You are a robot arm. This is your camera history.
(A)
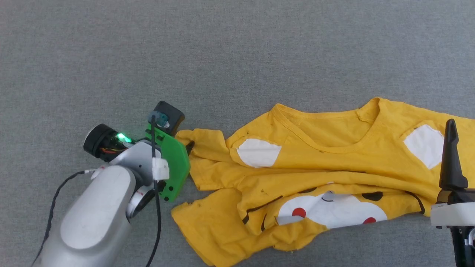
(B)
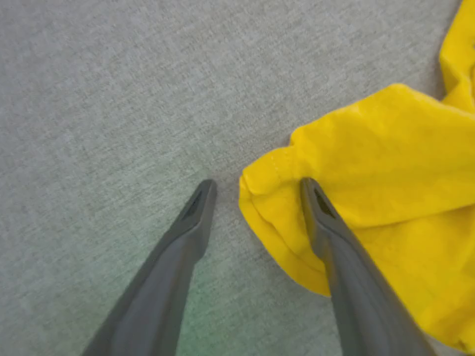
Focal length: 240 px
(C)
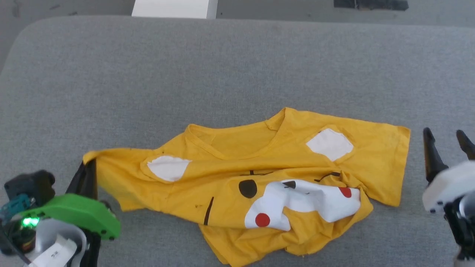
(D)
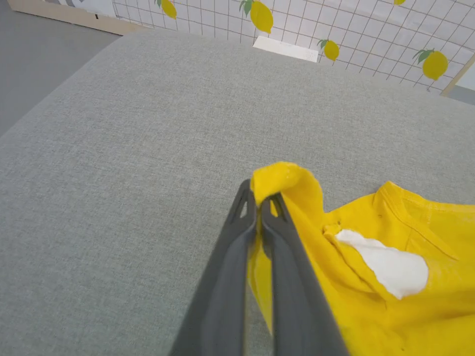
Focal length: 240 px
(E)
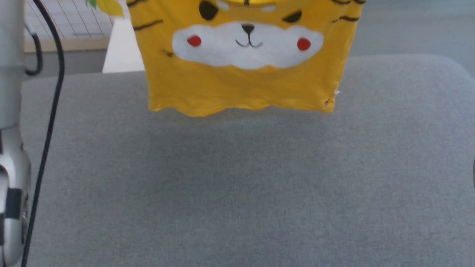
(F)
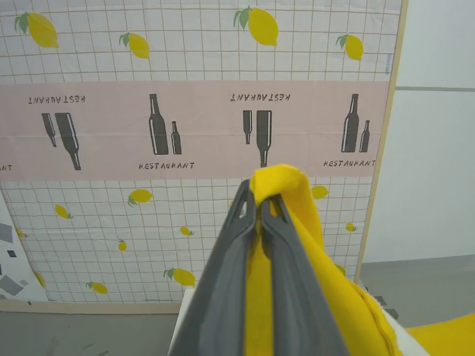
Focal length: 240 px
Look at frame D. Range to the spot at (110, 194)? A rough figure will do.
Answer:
around 21cm
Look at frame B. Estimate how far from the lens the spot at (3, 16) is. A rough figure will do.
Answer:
around 11cm
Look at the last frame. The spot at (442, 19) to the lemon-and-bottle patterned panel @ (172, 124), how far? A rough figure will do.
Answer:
around 98cm
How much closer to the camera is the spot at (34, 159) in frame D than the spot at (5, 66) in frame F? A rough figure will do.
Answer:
42cm
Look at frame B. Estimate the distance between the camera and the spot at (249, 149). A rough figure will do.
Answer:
around 10cm
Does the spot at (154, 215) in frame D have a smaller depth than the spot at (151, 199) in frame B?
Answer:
no
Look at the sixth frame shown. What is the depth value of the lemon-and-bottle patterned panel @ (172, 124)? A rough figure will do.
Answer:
around 72cm
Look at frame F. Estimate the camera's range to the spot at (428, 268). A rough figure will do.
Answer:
around 116cm
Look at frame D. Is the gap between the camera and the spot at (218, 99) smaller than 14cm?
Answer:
no
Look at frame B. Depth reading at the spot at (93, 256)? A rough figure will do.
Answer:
around 10cm
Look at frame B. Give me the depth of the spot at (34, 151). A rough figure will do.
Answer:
around 10cm
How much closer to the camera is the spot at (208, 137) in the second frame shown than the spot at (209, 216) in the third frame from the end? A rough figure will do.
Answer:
11cm
